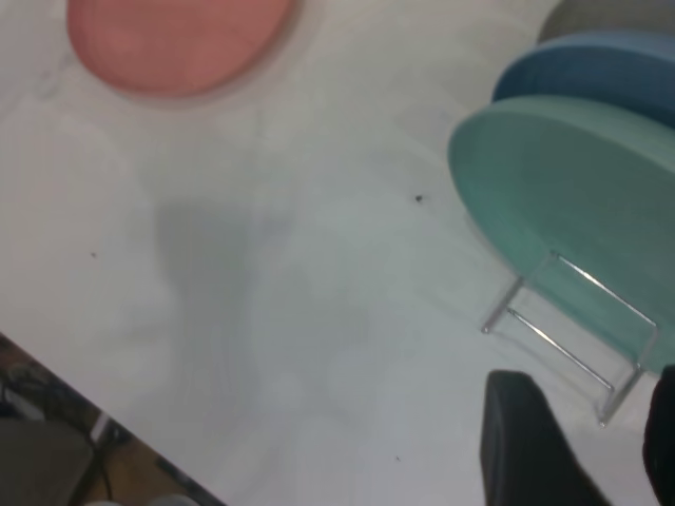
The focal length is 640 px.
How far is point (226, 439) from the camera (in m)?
0.437
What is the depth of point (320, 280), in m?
0.454
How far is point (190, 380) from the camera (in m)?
0.456
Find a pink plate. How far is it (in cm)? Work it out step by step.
Location: (167, 47)
Edge pixels: (74, 47), (268, 47)
Size in pixels = 268 - 74 = 194 px
Actual size: about 17.3 cm
Depth = focal length * actual size / size in pixels = 640 * 17.3 / 194 = 57.1 cm
